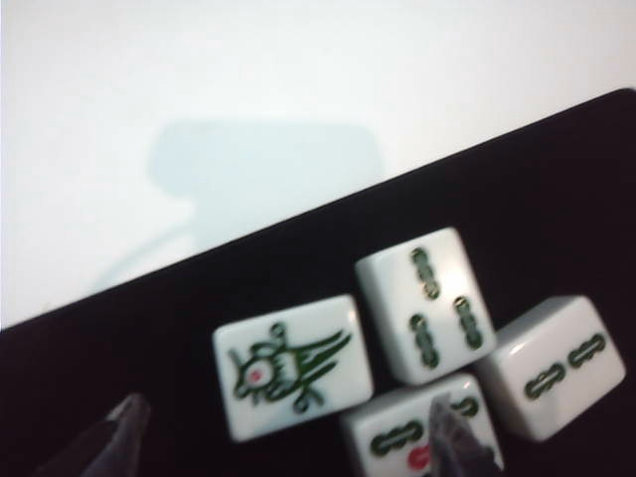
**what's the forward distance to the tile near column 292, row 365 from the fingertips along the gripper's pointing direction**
around 1.5 inches

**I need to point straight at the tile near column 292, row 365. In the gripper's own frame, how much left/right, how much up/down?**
0.1 inches to the left, then 0.8 inches down

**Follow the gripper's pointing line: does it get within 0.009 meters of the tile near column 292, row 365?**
no

